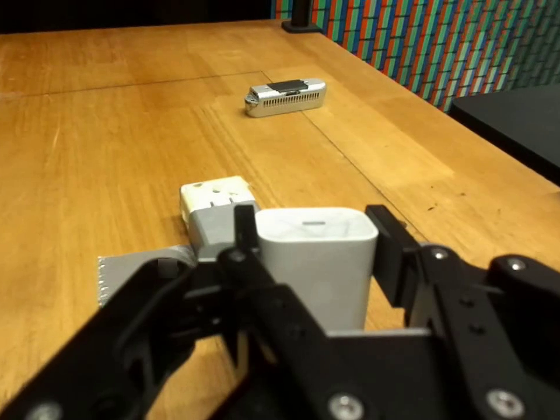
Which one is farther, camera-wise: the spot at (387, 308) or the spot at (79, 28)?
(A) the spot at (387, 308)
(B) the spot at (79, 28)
(B) the spot at (79, 28)
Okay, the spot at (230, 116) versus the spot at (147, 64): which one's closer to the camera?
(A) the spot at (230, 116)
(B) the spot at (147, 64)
(A) the spot at (230, 116)
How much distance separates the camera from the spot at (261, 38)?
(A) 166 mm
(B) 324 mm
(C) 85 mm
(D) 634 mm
(D) 634 mm
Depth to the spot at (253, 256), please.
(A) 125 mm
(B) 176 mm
(A) 125 mm
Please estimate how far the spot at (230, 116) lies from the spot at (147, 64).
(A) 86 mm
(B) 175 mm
(B) 175 mm
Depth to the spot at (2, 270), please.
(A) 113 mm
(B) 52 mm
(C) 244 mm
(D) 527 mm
(C) 244 mm
